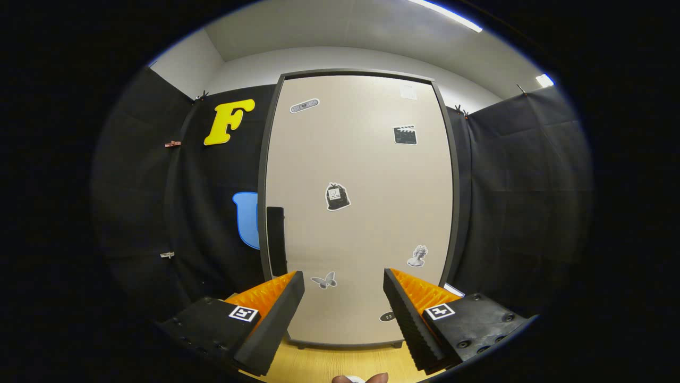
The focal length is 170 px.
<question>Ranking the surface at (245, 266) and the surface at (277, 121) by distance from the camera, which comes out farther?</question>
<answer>The surface at (245, 266).</answer>
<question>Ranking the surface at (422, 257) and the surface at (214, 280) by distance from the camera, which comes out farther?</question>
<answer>The surface at (214, 280).</answer>
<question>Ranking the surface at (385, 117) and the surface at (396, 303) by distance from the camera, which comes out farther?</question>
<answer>The surface at (385, 117).</answer>
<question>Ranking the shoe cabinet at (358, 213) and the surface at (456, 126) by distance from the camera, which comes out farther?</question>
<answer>The surface at (456, 126).</answer>
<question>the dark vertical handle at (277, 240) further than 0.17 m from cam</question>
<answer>Yes.</answer>
